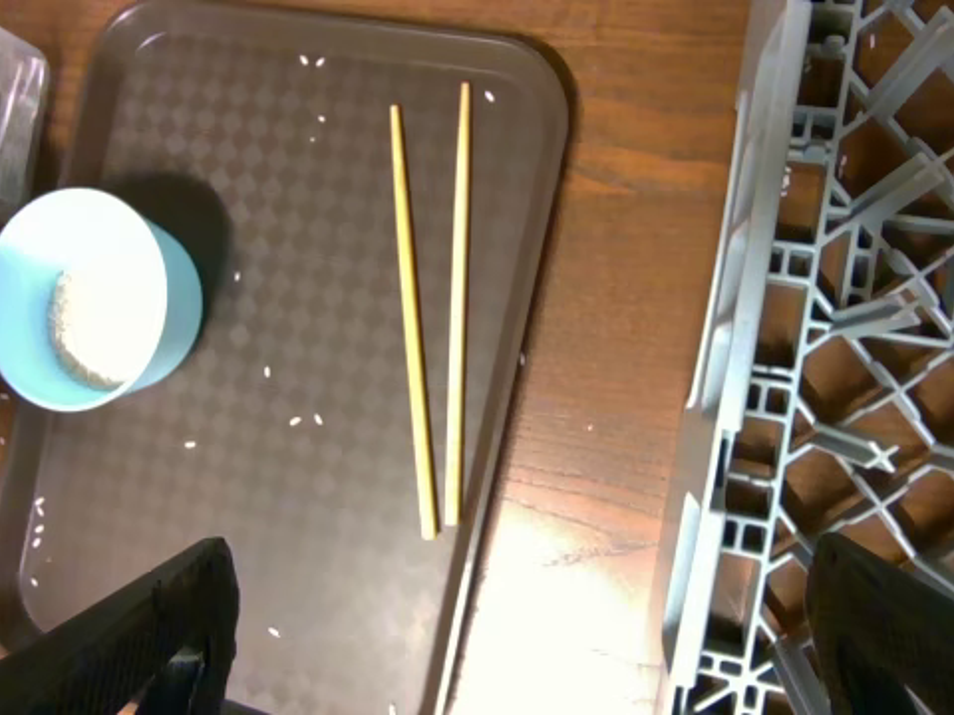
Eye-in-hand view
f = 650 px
Which direction, left or right, in the camera's frame, would you tell someone to slide the gripper so it sits level with the light-blue cup side to side?
Answer:
Left.
Is the light-blue cup neither left of the centre nor in the exact middle of the photo?
Answer:
No.
